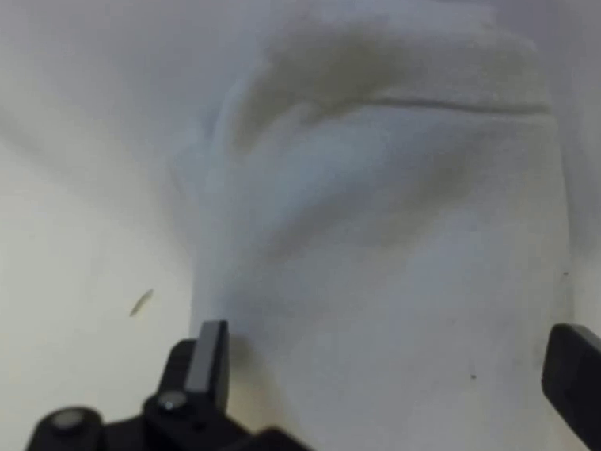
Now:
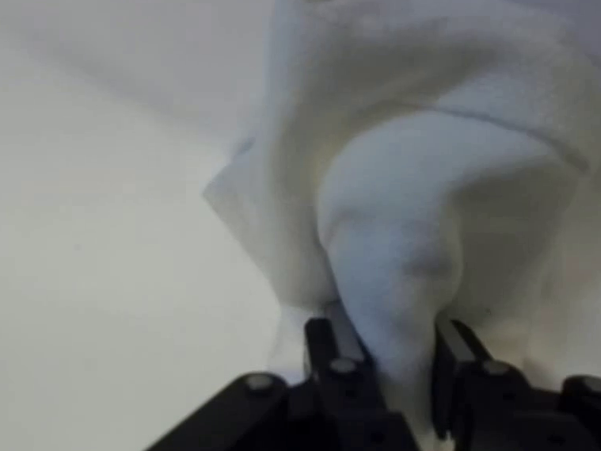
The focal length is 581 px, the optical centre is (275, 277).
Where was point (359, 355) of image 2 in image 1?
on the gripper
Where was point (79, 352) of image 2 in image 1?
out of view
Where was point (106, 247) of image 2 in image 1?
out of view
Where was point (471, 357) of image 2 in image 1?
on the gripper
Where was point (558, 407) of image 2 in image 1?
on the gripper
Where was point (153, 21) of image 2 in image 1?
out of view
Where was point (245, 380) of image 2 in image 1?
on the gripper
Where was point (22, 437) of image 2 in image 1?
out of view
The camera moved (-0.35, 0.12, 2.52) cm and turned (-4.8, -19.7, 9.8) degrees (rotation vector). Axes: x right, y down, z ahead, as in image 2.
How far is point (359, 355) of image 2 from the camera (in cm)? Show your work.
In image 1: it moves with the camera, so can't triangulate
Depth ≈ 13.8 cm
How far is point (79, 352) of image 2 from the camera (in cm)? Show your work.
In image 1: out of view, so can't triangulate
Depth ≈ 23.4 cm
